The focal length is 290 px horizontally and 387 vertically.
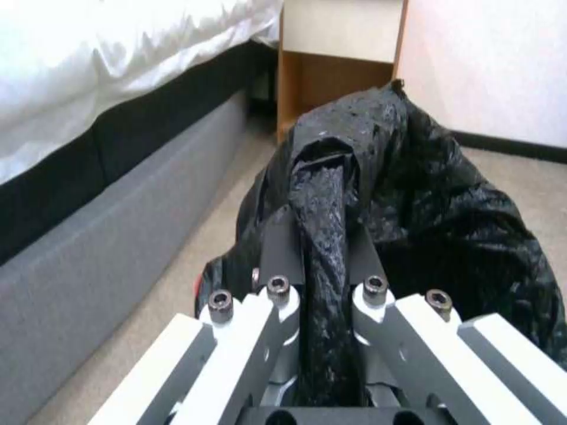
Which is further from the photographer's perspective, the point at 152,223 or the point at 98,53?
the point at 152,223

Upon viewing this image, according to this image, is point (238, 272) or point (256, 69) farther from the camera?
point (256, 69)

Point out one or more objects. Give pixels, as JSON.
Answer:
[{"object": "crinkly black bag", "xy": [425, 201]}]

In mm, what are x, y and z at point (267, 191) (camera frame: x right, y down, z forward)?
(-9, -9, 150)

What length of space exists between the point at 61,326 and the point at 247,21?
0.653 meters

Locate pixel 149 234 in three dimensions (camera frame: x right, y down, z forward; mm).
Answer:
(-271, 29, 580)

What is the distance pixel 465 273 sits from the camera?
234mm

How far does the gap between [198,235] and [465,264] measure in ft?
2.060

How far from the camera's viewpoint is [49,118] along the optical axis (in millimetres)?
341

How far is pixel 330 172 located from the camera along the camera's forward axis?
0.355 feet

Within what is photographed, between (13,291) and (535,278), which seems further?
(13,291)

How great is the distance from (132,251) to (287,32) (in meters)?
0.721

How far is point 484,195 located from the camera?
21.8 cm

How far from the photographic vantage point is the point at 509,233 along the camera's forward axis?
21.7 centimetres

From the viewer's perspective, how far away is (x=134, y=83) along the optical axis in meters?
0.464

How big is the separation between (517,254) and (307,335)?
20.5 cm

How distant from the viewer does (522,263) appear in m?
0.215

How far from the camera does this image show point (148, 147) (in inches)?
22.77
